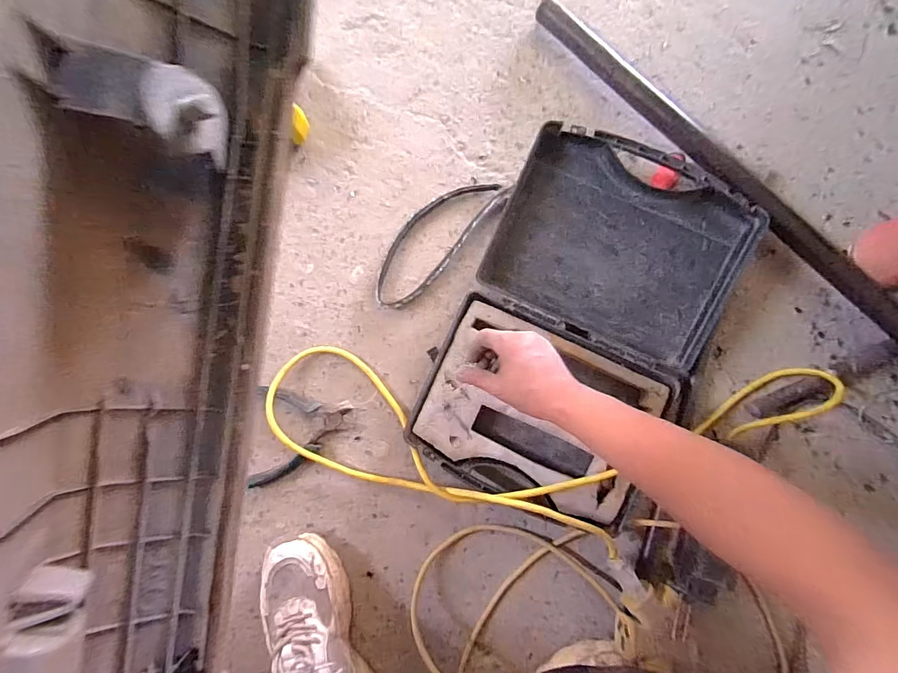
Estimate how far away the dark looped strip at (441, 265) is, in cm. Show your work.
Opposite edges: (493, 183), (381, 306)
Actual size ≈ 22.7 cm
Size in pixels = sqrt((493 - 381)^2 + (306 - 183)^2) = 166 px
Focal length ≈ 410 px
Distance = focal length * actual size / size in pixels = 410 * 22.7 / 166 = 56.1 cm
